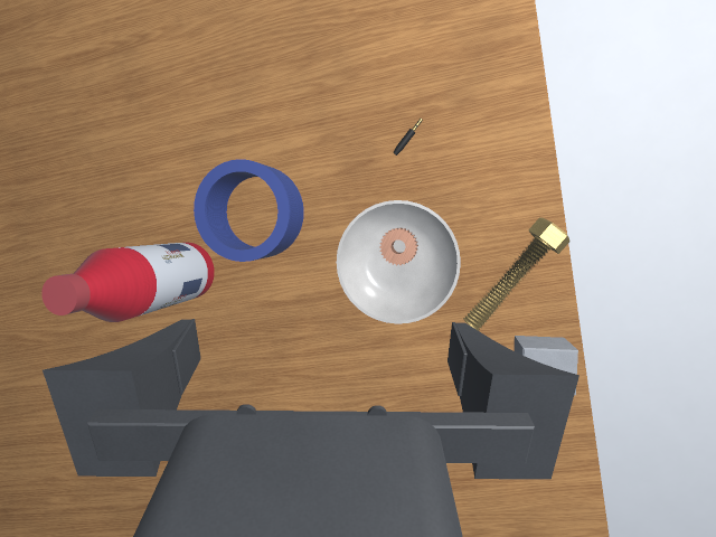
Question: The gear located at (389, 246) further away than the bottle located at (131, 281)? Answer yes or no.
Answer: yes

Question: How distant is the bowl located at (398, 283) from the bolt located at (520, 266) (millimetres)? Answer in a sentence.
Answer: The real-world distance between the bolt located at (520, 266) and the bowl located at (398, 283) is approximately 120 millimetres.

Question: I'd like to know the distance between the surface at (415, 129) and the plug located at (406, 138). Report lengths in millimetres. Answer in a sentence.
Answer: The straight-line distance between the surface at (415, 129) and the plug located at (406, 138) is 13 millimetres.

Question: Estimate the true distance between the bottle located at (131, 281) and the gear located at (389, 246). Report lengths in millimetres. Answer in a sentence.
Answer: A straight line from the bottle located at (131, 281) to the gear located at (389, 246) would be 230 millimetres long.

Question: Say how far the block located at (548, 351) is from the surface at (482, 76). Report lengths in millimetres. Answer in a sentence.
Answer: The straight-line distance between the block located at (548, 351) and the surface at (482, 76) is 266 millimetres.

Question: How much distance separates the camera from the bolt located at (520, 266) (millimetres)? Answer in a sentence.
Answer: The depth at the bolt located at (520, 266) is 425 millimetres.

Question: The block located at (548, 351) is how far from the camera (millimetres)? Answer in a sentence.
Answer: The camera is separated from the block located at (548, 351) by 404 millimetres.

